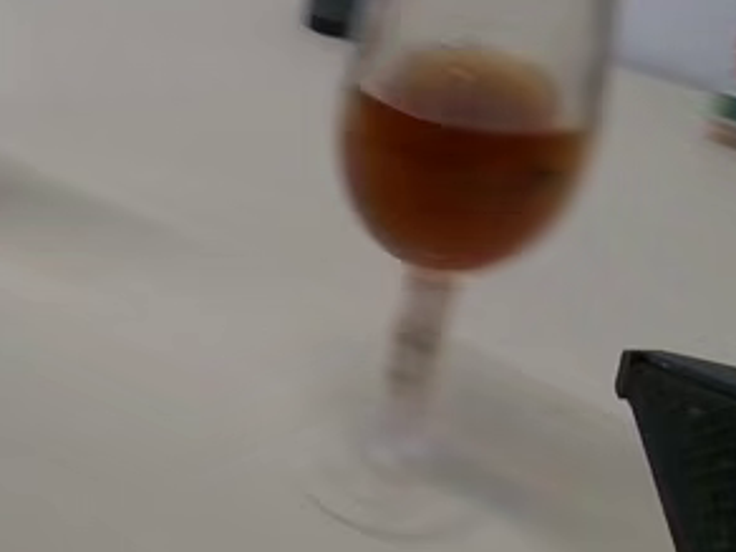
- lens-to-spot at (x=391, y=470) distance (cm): 33
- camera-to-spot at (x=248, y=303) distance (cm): 39
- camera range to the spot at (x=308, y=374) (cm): 36
